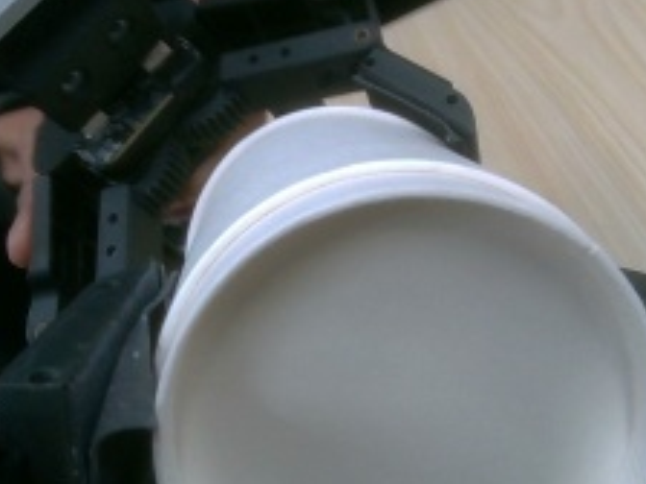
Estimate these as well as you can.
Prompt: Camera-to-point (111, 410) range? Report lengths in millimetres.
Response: ~70 mm

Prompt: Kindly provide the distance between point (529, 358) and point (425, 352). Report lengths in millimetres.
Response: ~12 mm

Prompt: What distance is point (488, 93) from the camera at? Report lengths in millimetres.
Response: ~349 mm

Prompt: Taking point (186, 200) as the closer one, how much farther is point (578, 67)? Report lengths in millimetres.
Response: ~134 mm

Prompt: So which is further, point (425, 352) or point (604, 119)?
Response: Point (604, 119)

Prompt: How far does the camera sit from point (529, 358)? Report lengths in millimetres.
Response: ~72 mm

